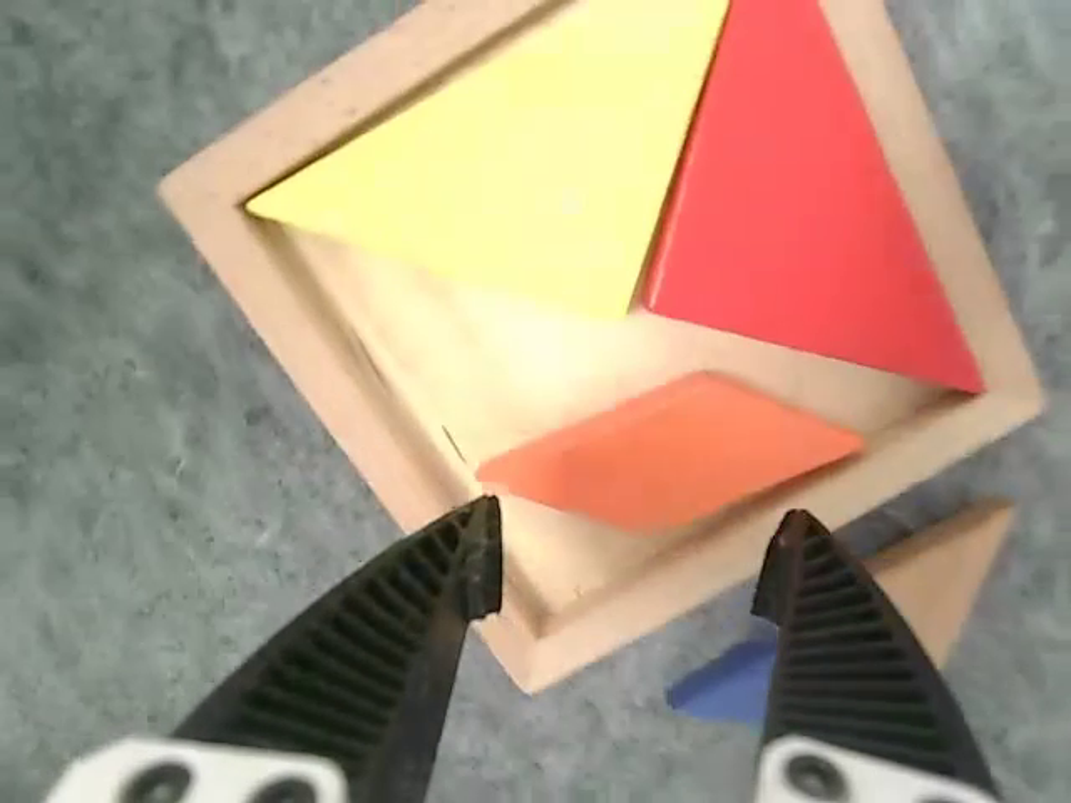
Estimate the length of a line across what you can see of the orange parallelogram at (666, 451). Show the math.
True size ≈ 2.8 cm
Opposite edges: (642, 393), (695, 520)
Size in the image = √((695 - 642)² + (520 - 393)²) = 138 px
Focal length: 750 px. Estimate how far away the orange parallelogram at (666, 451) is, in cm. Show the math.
Distance from the camera = focal length · true size / size in the image = 750 · 2.8 / 138 = 15.2 cm
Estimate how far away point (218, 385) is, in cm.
14.7
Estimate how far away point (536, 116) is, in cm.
13.0
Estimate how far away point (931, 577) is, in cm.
15.8
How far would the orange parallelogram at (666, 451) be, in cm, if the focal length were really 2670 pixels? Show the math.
Distance from the camera = focal length · true size / size in the image = 2670 · 2.8 / 138 = 54.2 cm
